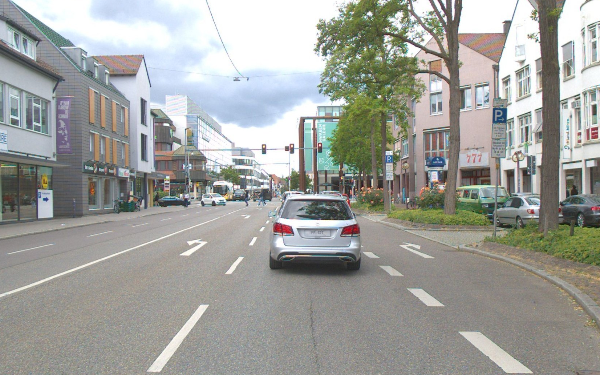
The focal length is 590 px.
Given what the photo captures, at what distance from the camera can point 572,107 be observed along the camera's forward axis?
36.3 meters

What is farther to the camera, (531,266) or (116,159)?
(116,159)

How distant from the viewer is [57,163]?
31645mm

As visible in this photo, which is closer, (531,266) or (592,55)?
(531,266)

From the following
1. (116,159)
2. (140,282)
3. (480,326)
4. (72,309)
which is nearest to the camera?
(480,326)

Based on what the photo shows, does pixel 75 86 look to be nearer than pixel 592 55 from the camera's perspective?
No

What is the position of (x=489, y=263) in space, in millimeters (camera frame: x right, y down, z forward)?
(4143, 1577, 12766)

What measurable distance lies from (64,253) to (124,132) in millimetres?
35092

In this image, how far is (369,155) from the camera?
5042 centimetres

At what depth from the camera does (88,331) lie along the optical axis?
648 cm

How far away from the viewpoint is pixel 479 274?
11.0 meters

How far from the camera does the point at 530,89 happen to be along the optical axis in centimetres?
4274

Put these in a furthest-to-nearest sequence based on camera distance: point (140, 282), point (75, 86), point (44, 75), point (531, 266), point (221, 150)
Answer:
point (221, 150)
point (75, 86)
point (44, 75)
point (531, 266)
point (140, 282)

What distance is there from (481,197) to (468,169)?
96.1 feet

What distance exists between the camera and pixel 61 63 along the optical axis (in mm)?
38481

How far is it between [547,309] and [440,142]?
51.3 meters

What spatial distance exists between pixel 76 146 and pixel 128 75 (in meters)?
15.8

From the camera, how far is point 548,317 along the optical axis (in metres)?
7.20

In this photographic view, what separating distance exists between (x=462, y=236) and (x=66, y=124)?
23.9 metres

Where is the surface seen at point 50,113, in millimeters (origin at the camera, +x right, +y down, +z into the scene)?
(-14419, -4095, 34142)

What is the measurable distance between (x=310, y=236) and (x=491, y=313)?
4.04 metres

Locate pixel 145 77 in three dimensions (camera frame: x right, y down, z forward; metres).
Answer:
(-14.71, -10.02, 56.20)

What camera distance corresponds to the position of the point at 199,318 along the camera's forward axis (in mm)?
7103
